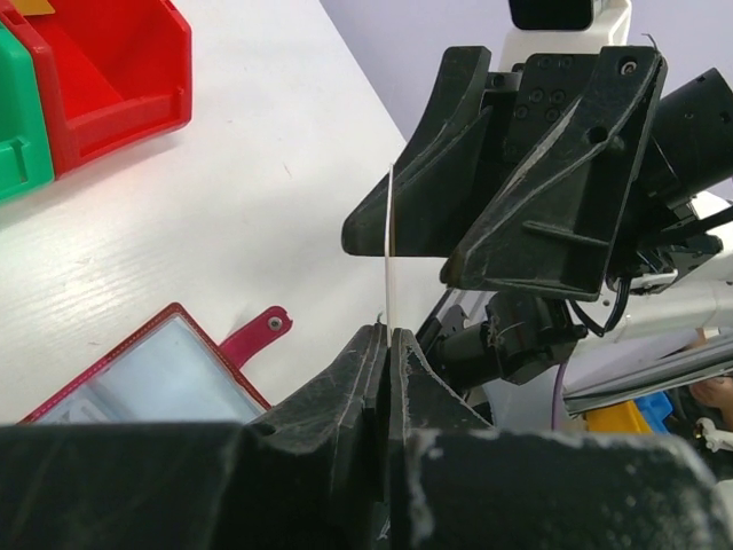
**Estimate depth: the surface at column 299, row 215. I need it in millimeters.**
Somewhere near 467 millimeters.

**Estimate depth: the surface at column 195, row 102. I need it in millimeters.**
Somewhere near 428 millimeters.

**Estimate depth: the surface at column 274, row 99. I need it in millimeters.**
Somewhere near 520 millimeters.

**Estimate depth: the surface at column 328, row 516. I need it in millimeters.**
Somewhere near 55 millimeters.

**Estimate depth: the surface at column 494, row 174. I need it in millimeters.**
Somewhere near 230 millimeters.

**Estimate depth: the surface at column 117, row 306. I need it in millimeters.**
Somewhere near 300 millimeters.

